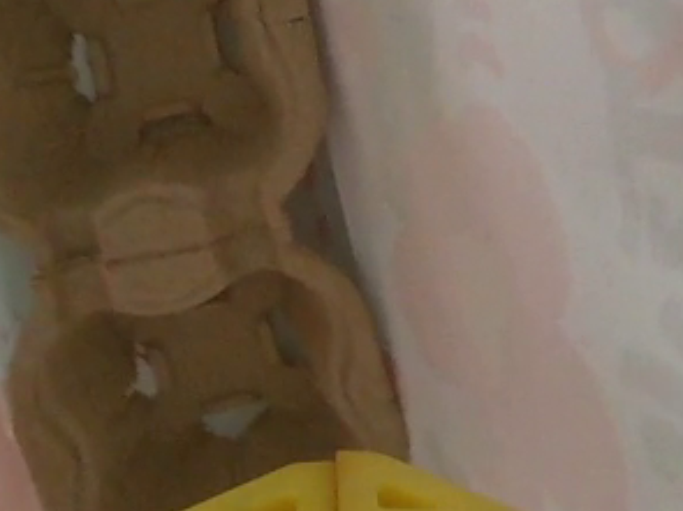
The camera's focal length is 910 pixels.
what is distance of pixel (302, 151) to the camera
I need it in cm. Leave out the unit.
24.2
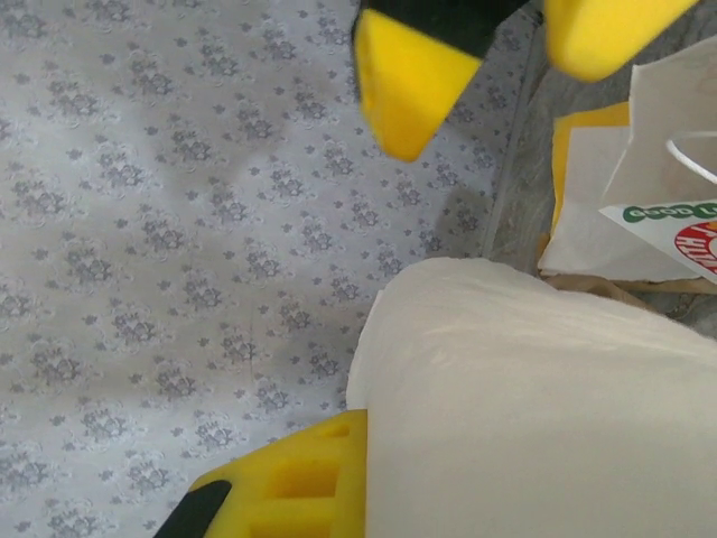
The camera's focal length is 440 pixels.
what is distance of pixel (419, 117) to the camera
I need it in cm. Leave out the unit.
19.0
